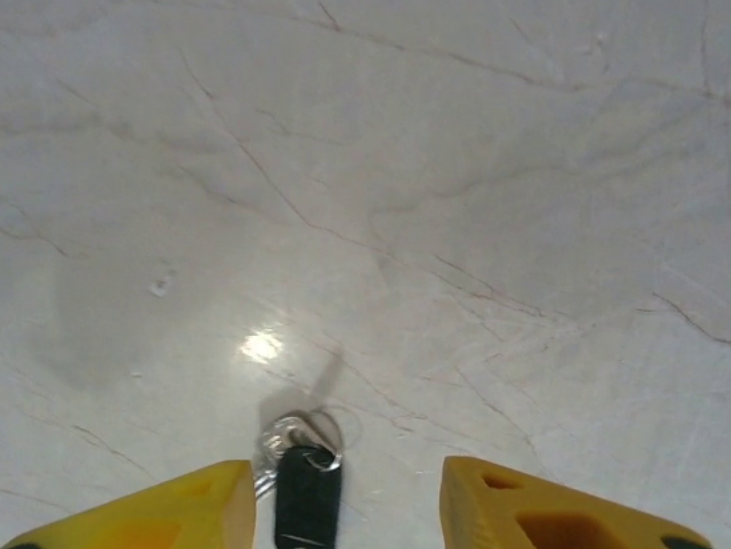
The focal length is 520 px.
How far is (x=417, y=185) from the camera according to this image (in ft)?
0.453

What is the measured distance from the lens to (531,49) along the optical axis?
125mm

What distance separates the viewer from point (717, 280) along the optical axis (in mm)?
127

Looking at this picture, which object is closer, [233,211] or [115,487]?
[233,211]

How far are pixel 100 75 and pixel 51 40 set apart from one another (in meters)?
0.019

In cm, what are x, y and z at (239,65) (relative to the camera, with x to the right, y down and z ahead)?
(-3.4, -5.6, 14.1)

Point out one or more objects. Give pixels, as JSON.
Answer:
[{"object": "keyring", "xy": [306, 503]}, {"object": "small silver ring", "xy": [294, 436]}]

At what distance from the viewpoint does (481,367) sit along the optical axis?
14.5 cm

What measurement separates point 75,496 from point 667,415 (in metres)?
0.206

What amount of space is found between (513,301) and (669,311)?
0.037m

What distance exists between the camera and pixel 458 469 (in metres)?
0.084

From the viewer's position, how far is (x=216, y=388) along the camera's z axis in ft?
0.548

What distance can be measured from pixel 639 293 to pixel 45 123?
178 millimetres

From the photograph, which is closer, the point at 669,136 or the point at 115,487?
the point at 669,136

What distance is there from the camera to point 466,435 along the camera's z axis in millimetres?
151

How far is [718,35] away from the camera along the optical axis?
0.117 m

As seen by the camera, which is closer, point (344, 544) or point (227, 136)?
point (227, 136)

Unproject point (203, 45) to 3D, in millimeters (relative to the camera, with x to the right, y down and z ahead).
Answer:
(-45, -63, 142)
